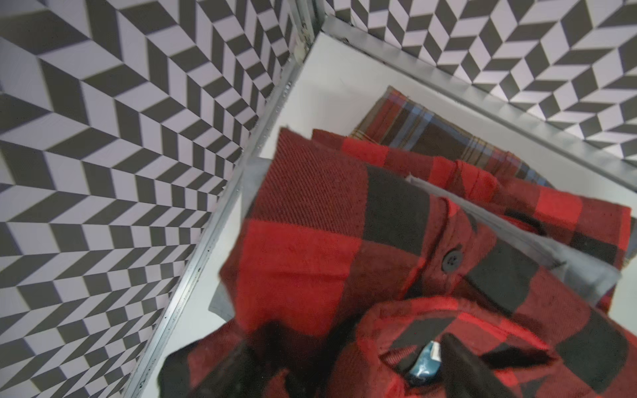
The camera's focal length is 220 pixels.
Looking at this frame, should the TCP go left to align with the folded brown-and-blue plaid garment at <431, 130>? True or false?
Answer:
false
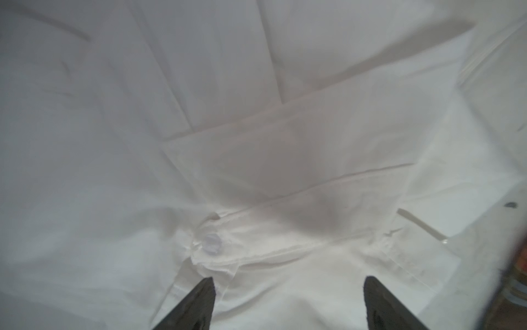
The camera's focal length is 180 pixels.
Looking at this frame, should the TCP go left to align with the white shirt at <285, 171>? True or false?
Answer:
false
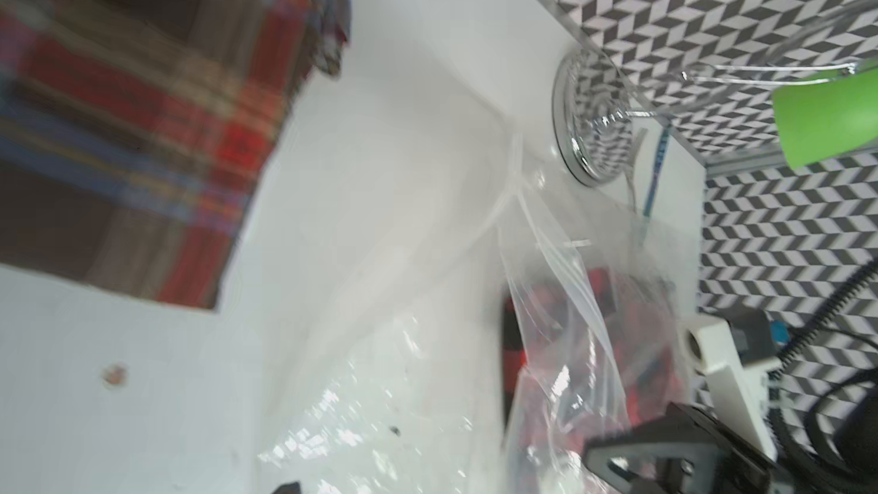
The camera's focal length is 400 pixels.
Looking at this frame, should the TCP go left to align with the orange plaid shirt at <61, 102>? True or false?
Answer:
true
